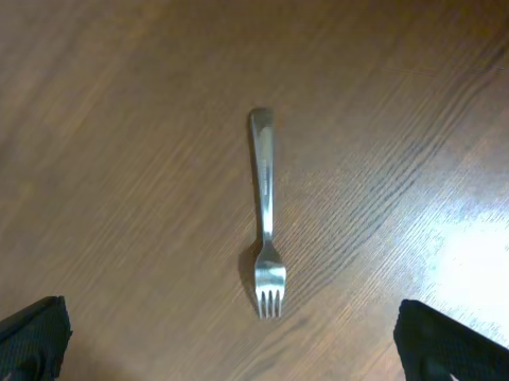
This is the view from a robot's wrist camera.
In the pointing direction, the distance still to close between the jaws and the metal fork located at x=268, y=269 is 17.5 cm.
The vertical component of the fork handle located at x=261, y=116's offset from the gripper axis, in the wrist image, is 0.3 cm up.
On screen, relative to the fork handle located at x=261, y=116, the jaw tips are lower.
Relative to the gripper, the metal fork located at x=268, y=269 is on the right.
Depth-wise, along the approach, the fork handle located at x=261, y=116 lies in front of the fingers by 23.2 cm.
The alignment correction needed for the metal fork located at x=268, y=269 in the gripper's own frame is 3.4 cm right and 11.9 cm down.
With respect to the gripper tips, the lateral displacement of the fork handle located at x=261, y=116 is 2.7 cm right.
